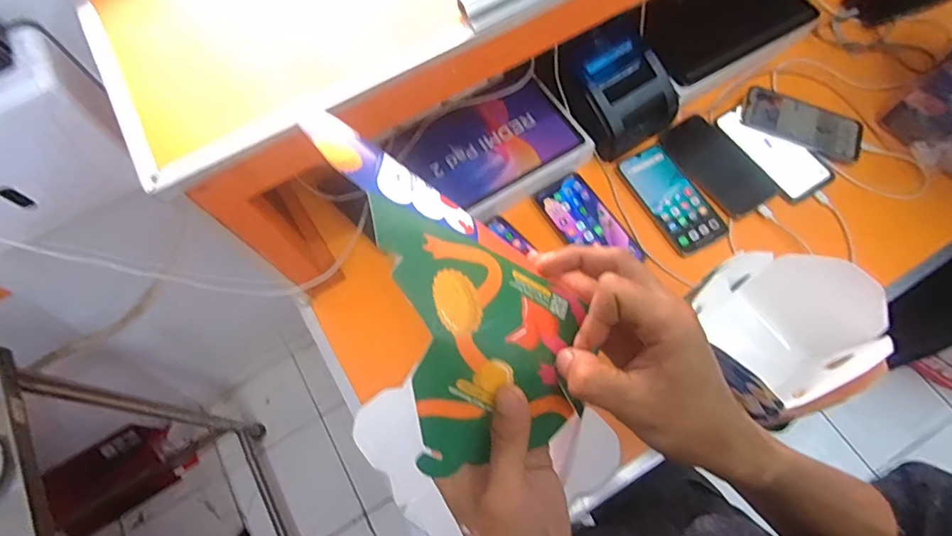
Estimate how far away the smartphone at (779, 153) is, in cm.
73.3
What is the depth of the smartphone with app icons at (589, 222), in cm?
71.6
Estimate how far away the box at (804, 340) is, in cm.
42.9
